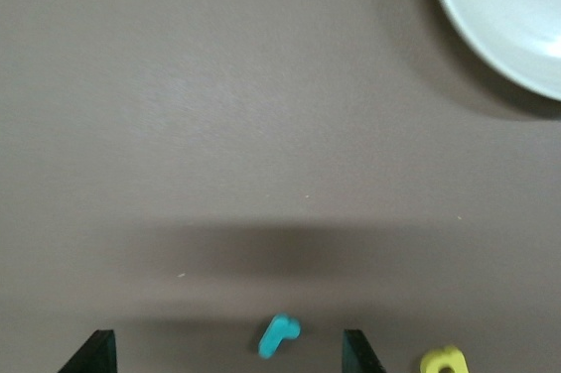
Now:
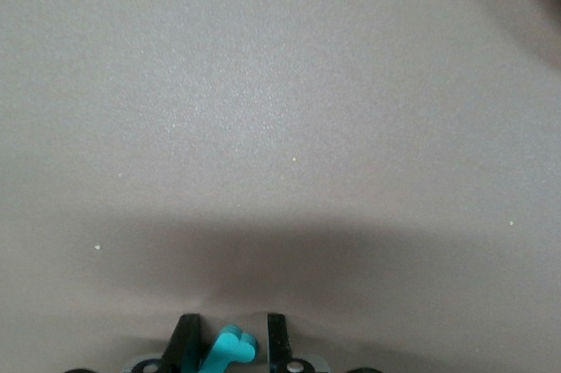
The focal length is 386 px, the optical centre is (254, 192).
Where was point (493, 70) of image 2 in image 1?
[431, 118]
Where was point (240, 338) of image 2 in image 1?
[290, 322]
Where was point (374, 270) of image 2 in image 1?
[372, 262]
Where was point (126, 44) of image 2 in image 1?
[183, 134]
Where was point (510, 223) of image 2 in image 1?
[458, 218]
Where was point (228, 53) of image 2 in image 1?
[253, 131]
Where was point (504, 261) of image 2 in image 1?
[458, 243]
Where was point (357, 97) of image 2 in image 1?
[344, 149]
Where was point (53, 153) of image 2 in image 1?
[143, 215]
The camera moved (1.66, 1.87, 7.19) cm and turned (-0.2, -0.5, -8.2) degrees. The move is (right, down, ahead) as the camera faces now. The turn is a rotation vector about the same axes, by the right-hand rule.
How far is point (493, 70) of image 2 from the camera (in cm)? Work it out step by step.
Match in image 1: (431, 118)
Lens distortion: small
With the camera's turn undone = (431, 118) rotated by (0.2, 0.5, 8.2) degrees = (444, 143)
Parallax in y = 143 - 70 = 73 px
Pixels from centre = 143 - 192 = -49 px
Depth = (focal length · move down - pixels from centre · move ahead) / parallax = (386 · 1.87 - (-49) · 7.19) / 73 = (721.82 - (-352.31)) / 73 = 1074.13 / 73 = 14.7 cm
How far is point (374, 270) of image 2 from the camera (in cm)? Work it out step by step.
Match in image 1: (372, 262)
Lens distortion: small
With the camera's turn undone = (372, 262) rotated by (0.2, 0.5, 8.2) degrees = (364, 277)
Parallax in x = 364 - 374 = -10 px
Pixels from centre = 364 - 254 = 110 px
Depth = (focal length · move right - pixels from centre · move ahead) / parallax = (386 · 1.66 - 110 · 7.19) / (-10) = (640.76 - 790.9) / (-10) = -150.14 / (-10) = 15.0 cm
